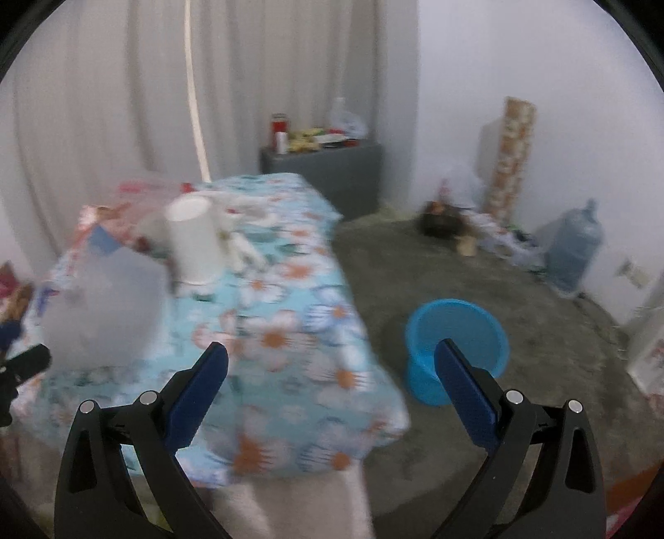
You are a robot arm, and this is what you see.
<question>How far is the point at column 411, row 288 from the point at column 489, row 238? Answer in centimeters.</question>
<answer>55.5 centimetres.</answer>
<question>How long would a straight line from the point at column 369, row 409 to the point at column 297, row 271 be? Answer in centimeters.</question>
<answer>17.4 centimetres.</answer>
<question>please estimate depth for the point at column 462, row 372
Answer in centimeters.</question>
<answer>7.9 centimetres.</answer>
<question>Of the point at column 369, row 409 and the point at column 495, row 201, which one is farther from the camera?</question>
<answer>The point at column 495, row 201.</answer>
